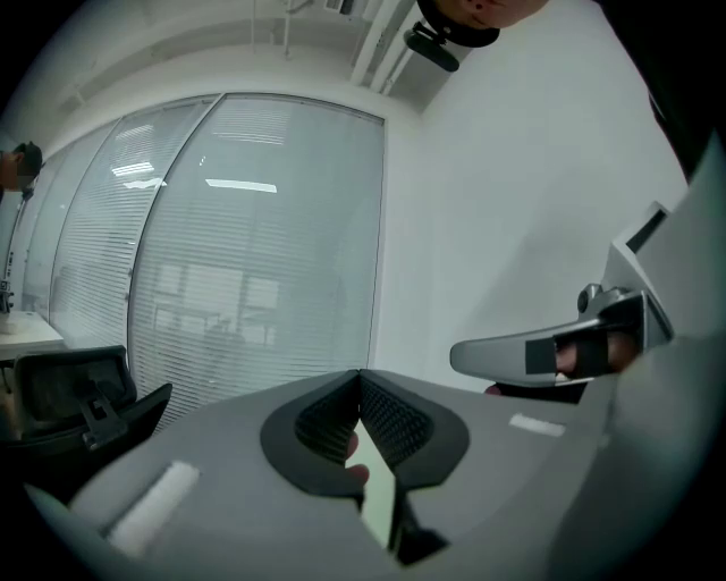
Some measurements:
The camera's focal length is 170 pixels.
Find the depth of the spot at (374, 149).
Options: 48.0cm | 79.7cm
Answer: 79.7cm
Has the spot at (405, 210) got more than 40cm of space between it and the camera?
Options: No | Yes
Answer: Yes
The spot at (386, 362) — depth?
Options: 69.3cm | 33.1cm
Answer: 69.3cm
What's the depth of the spot at (318, 365) in this frame?
Options: 60.6cm | 87.6cm
Answer: 60.6cm
